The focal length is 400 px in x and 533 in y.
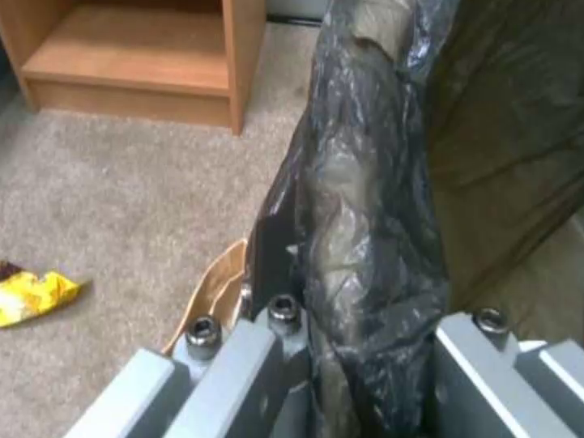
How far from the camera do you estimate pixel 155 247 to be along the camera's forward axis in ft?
1.771

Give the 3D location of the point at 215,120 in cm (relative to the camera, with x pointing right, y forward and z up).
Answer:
(-13.0, 67.9, 12.6)

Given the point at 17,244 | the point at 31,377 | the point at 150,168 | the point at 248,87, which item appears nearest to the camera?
the point at 31,377

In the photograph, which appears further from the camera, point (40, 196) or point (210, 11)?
point (210, 11)

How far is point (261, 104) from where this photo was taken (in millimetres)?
727

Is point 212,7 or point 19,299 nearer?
point 19,299

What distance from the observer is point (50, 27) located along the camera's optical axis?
69.8 centimetres

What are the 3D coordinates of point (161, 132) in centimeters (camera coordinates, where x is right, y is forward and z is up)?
(-22.2, 67.1, 11.0)

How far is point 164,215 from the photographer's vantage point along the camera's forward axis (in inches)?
22.53

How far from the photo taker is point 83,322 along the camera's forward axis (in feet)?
1.553

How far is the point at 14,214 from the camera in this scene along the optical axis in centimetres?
56.1

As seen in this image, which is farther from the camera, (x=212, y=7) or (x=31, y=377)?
(x=212, y=7)

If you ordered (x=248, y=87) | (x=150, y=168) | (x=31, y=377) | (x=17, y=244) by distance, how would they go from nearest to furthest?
(x=31, y=377) → (x=17, y=244) → (x=150, y=168) → (x=248, y=87)

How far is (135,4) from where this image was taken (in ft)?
2.548

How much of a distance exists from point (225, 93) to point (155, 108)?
0.134 meters

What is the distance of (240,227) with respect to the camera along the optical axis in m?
0.567

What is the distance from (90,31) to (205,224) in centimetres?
39.3

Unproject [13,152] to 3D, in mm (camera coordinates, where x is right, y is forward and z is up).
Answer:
(-459, 630, 82)

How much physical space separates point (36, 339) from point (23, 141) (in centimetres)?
31.6

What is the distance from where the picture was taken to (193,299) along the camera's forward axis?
423mm

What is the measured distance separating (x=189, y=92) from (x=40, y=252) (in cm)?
28.5

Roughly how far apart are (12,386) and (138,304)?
149mm

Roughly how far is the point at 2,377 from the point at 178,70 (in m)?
0.415
